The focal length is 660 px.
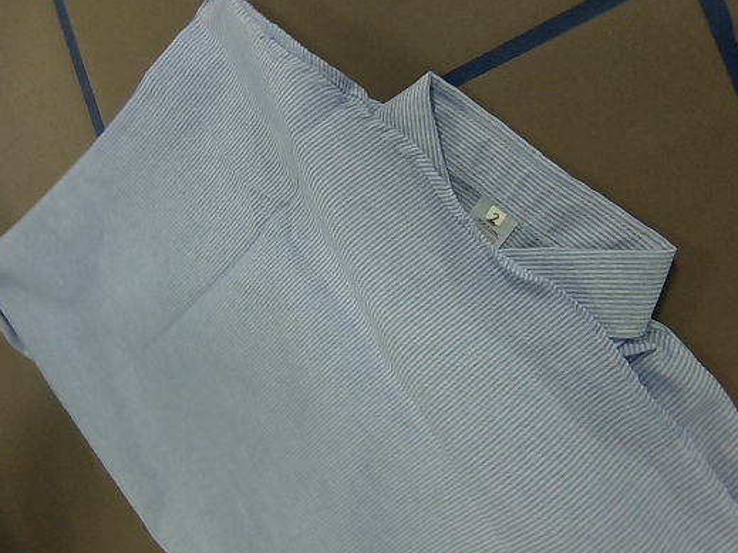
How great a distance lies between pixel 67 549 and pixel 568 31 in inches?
21.10

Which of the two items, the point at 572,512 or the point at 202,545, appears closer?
the point at 572,512

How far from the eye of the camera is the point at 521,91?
0.358m

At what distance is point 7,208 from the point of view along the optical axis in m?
0.546

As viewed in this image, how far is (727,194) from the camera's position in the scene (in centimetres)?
32.0

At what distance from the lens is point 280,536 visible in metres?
0.426

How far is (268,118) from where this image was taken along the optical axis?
15.86 inches

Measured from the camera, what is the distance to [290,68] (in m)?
0.391

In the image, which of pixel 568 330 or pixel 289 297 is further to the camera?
pixel 289 297

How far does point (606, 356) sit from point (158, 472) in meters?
0.321

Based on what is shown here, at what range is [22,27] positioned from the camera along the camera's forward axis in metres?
0.525

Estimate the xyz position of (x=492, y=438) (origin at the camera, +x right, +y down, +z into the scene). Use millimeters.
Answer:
(64, 84, 344)

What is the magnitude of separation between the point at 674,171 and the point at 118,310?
0.375 metres

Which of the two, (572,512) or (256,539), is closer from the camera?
(572,512)

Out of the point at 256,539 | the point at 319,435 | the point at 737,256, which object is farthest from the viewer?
the point at 256,539

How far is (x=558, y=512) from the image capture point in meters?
0.331

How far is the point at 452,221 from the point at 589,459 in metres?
0.140

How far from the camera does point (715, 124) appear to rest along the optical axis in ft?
1.049

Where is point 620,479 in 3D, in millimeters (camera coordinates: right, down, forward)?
(123, 99, 323)

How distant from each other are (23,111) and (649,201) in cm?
47.6

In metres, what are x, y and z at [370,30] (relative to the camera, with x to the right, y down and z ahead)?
(0.001, -0.147, 0.393)

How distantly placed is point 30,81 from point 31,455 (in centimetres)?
31.1

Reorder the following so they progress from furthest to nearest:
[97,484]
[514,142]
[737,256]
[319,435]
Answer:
1. [97,484]
2. [319,435]
3. [514,142]
4. [737,256]
